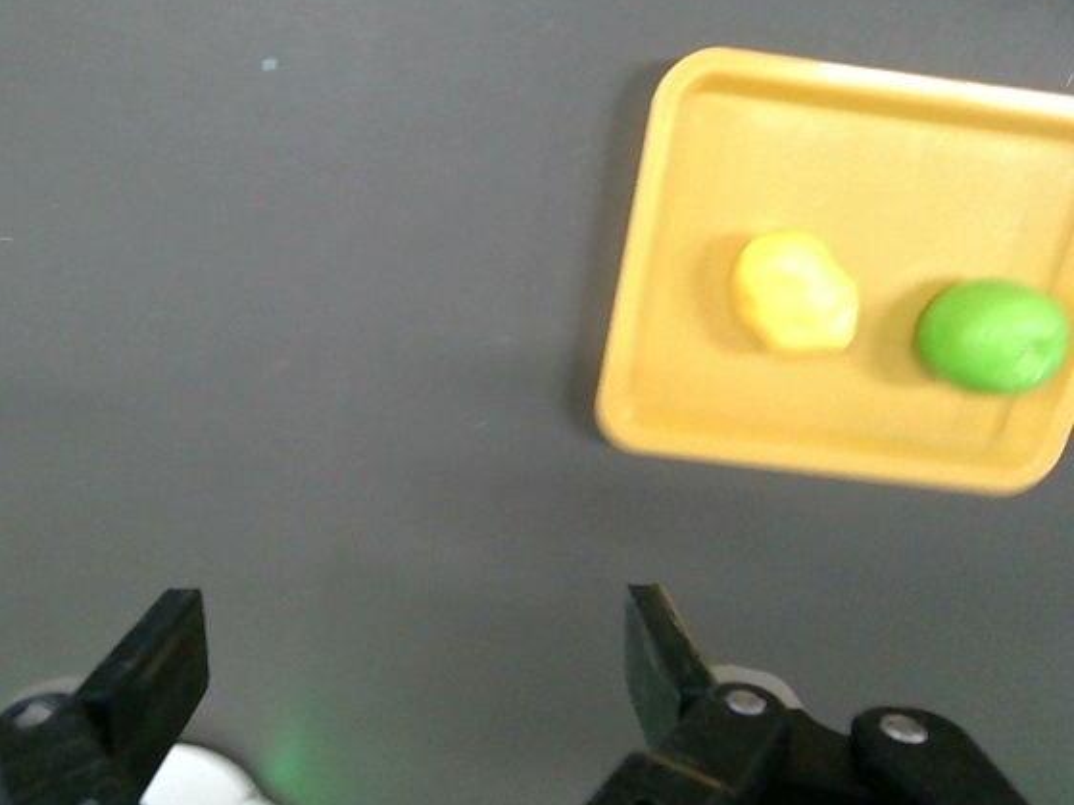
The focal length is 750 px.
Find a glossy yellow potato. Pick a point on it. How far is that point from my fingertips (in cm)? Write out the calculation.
Where the fingertips would meet: at (418, 637), depth ≈ 16.4 cm
Glossy yellow potato: at (794, 298), depth ≈ 45.9 cm
Forward = object depth − fingertip depth = 45.9 − 16.4 = 29.5 cm
Right of the fingertips ≈ 21.4 cm
Down from the fingertips ≈ -9.8 cm
Total distance = √(forward² + right² + down²) = √(29.5² + 21.4² + (-9.8)²) = 37.7 cm
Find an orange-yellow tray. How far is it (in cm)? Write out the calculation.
Position in the image: (934, 183)
Edge pixels: (827, 473), (876, 72)
Size in the image = √((876 − 827)² + (473 − 72)²) = 404 px
Real size ≈ 26.6 cm
Distance from the camera = focal length × real size ÷ size in the image = 750 × 26.6 ÷ 404 = 49.4 cm
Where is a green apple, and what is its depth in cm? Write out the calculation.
Position in the image: (990, 337)
Edge pixels: (992, 279), (992, 392)
Size in the image = 392 − 279 = 113 px
Real size ≈ 7.3 cm
Distance from the camera = focal length × real size ÷ size in the image = 750 × 7.3 ÷ 113 = 48.5 cm
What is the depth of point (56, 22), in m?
0.462
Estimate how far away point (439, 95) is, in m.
0.474
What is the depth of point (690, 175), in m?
0.484
